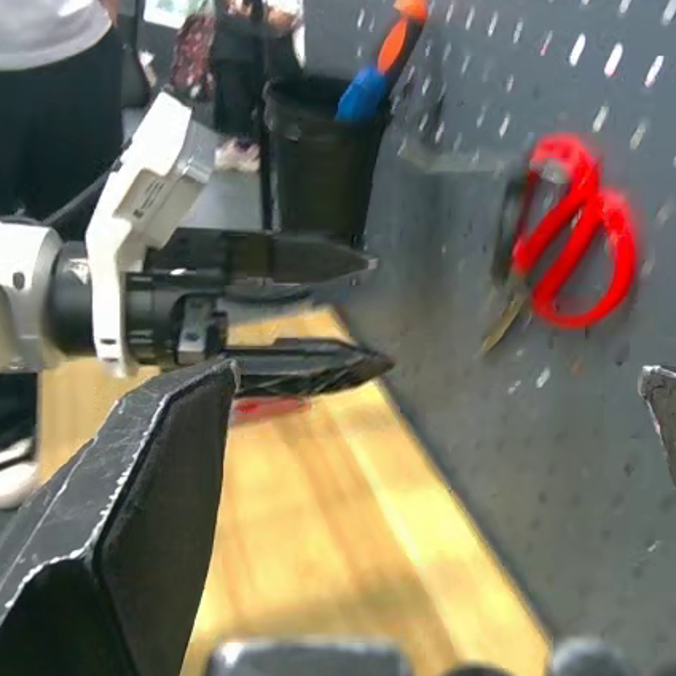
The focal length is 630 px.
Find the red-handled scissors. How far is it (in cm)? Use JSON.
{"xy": [589, 208], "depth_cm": 29.4}
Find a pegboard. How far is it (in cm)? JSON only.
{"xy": [652, 43], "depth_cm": 25.3}
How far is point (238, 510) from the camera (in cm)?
45.7
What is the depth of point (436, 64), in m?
0.404
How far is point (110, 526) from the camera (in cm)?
6.1
